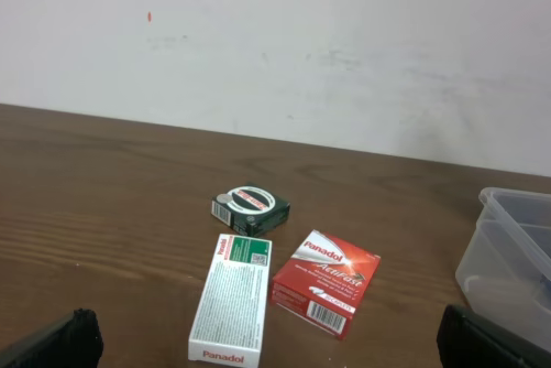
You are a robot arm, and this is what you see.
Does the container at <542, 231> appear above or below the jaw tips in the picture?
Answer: Above.
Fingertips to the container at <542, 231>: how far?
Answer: 36.1 centimeters.
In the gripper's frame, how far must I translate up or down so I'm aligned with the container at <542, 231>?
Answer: Down 10.3 centimeters.
